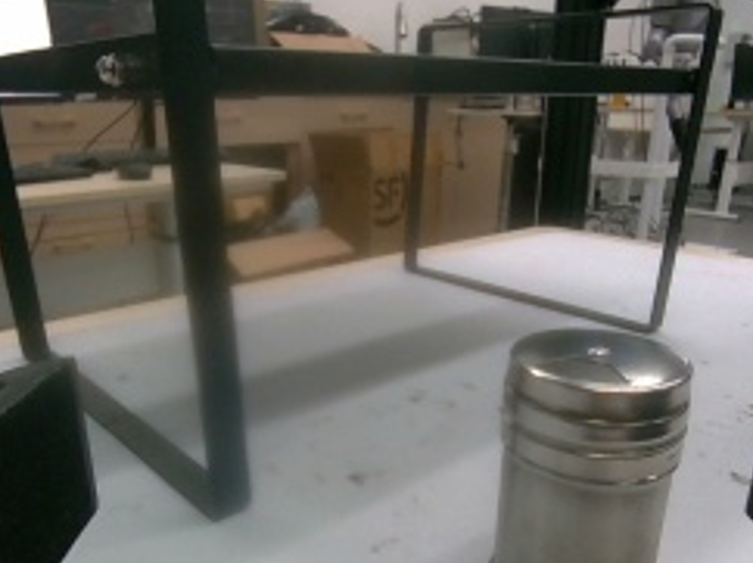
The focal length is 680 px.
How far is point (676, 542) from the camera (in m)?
0.219
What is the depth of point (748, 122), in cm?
453.4
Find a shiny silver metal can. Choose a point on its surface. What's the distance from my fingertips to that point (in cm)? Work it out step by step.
Where the fingertips would meet: pixel (409, 403), depth: about 11.4 cm
Shiny silver metal can: pixel (595, 396), depth: about 14.0 cm
Forward = object depth - fingertip depth = 14.0 - 11.4 = 2.6 cm
Right of the fingertips: about 4.1 cm
Down from the fingertips: about 0.0 cm
Straight-line distance = sqrt(forward^2 + right^2 + down^2) = sqrt(2.6^2 + 4.1^2 + 0.0^2) = 4.9 cm
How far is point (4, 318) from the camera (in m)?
1.650
